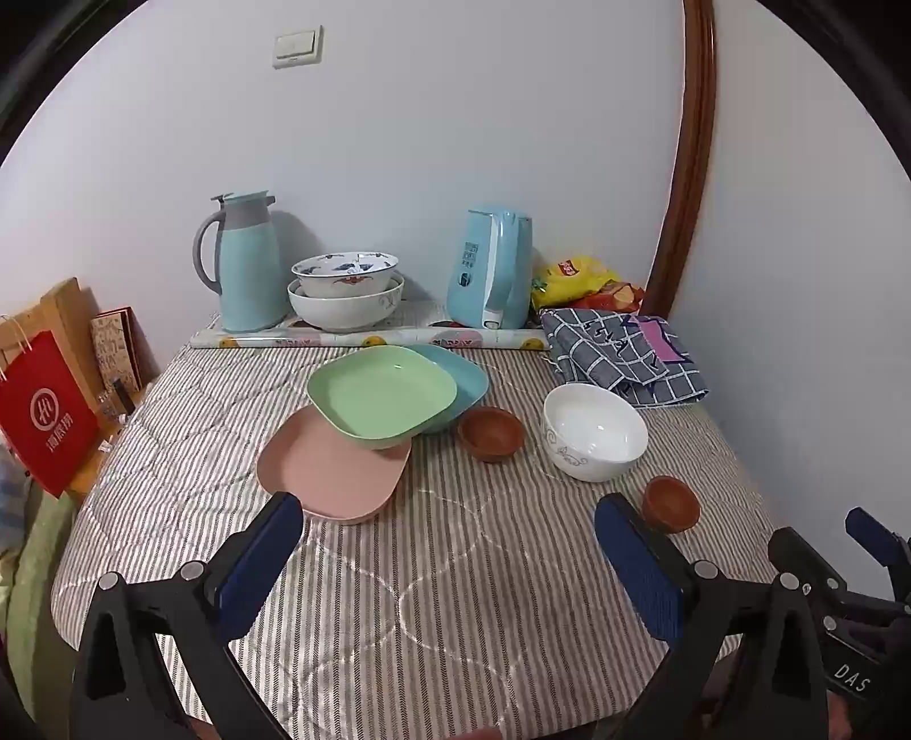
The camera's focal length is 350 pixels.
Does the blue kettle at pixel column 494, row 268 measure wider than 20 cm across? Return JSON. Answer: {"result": false}
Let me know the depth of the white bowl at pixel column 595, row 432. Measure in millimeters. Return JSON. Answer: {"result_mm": 385}
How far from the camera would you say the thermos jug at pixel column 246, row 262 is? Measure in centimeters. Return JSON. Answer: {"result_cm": 46.5}
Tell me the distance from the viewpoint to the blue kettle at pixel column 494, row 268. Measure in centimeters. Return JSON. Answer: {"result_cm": 46.5}
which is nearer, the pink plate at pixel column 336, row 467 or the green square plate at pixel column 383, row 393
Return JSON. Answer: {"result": "pink plate"}
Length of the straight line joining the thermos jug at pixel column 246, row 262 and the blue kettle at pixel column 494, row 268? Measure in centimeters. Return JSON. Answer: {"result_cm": 39.1}
